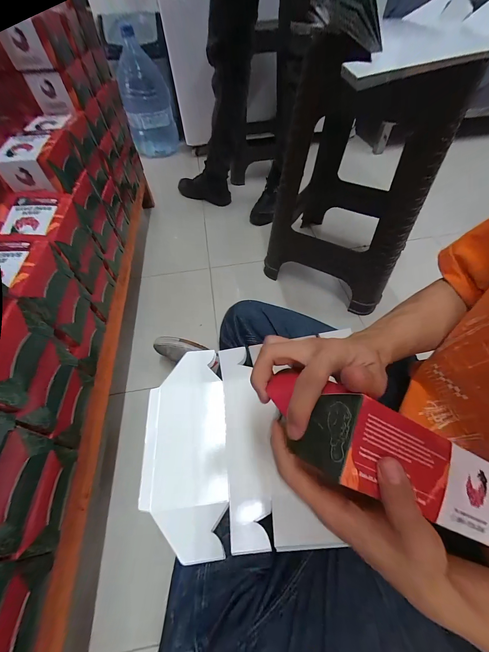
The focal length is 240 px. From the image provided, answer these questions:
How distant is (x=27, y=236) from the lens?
344mm

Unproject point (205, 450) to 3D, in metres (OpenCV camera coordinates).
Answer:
(-0.060, 0.191, 0.368)

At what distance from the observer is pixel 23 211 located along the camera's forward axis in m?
0.383

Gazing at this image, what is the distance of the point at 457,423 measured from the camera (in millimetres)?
297

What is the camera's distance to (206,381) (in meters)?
0.418

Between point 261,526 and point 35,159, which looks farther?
point 35,159

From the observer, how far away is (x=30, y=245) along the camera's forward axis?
0.336 metres

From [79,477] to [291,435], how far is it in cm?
37.3

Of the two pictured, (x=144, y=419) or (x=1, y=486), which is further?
(x=144, y=419)

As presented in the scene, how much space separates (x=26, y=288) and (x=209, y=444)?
32.6cm

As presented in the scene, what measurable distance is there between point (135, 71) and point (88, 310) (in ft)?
4.372

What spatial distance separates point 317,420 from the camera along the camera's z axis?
0.192m

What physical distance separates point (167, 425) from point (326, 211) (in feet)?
2.749

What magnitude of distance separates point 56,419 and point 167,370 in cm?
28.2

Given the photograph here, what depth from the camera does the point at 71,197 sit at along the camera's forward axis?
0.421 meters

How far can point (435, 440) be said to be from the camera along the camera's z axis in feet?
0.604

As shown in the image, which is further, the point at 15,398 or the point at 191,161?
the point at 191,161

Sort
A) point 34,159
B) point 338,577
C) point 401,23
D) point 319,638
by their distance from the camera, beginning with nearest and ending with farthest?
point 319,638, point 338,577, point 34,159, point 401,23

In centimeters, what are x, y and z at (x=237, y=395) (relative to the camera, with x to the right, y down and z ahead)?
(-1.2, 11.8, 40.7)

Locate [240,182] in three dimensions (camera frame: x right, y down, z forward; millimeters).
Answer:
(-18, -660, 1105)

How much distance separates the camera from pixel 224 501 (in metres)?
0.333

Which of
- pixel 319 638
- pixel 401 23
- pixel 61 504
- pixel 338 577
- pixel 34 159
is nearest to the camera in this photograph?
pixel 319 638

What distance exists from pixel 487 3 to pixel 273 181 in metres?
0.609
